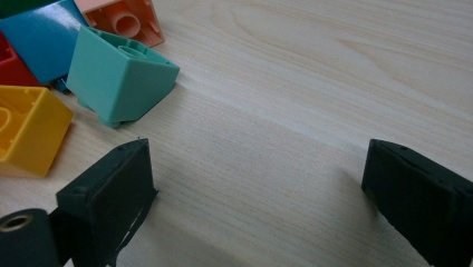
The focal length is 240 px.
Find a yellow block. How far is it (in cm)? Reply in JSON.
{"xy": [35, 114], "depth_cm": 9.1}
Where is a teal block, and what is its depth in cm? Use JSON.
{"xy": [122, 77], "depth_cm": 9.4}
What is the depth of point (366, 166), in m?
0.086
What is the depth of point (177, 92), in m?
0.123
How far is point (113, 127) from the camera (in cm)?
11.3
